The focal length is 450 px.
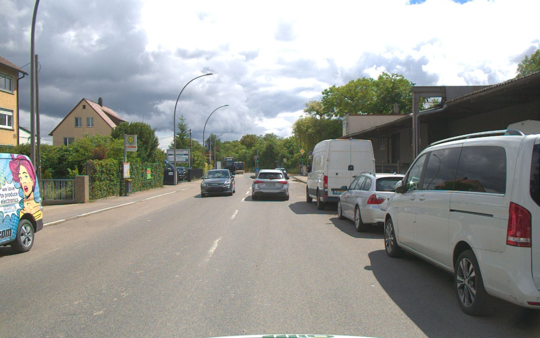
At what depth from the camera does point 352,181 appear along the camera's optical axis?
16289 millimetres

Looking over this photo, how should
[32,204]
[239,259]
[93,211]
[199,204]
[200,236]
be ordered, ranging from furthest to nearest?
[199,204], [93,211], [200,236], [32,204], [239,259]

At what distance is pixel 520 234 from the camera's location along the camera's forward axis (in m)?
4.02

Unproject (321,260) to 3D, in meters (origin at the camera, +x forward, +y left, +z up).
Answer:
(7.59, -0.78, -1.50)

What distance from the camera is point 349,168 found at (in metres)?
16.2

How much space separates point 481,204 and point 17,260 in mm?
7422

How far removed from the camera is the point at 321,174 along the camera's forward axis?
16.9 m

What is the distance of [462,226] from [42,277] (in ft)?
18.7

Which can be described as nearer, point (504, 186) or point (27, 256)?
point (504, 186)

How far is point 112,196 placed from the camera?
24889 millimetres

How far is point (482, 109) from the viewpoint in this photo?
24332 mm

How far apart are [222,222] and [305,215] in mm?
3264

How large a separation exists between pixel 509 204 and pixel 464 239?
0.95 m

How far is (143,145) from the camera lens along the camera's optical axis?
31662 millimetres

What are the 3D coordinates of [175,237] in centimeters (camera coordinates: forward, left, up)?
(993, 215, -149)

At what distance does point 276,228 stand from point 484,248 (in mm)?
7085

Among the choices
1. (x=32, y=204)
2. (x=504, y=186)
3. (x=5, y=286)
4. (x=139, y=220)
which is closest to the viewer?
(x=504, y=186)

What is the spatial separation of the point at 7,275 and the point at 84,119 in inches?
2549

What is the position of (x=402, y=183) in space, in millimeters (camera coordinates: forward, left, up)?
(7395, -2083, -265)

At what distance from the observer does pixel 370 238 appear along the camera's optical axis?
10.1 metres

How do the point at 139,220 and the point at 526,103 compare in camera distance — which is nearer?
the point at 139,220

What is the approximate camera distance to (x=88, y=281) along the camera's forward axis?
619cm

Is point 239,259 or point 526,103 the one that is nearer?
point 239,259
